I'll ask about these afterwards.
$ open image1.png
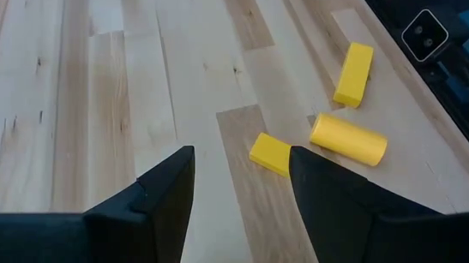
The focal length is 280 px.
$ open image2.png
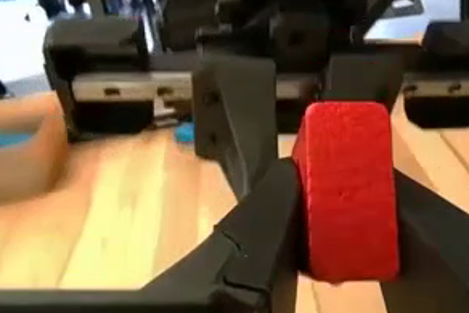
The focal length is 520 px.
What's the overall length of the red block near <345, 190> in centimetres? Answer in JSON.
{"result_cm": 2.9}
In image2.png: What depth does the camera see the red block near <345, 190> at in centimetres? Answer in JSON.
{"result_cm": 8.5}
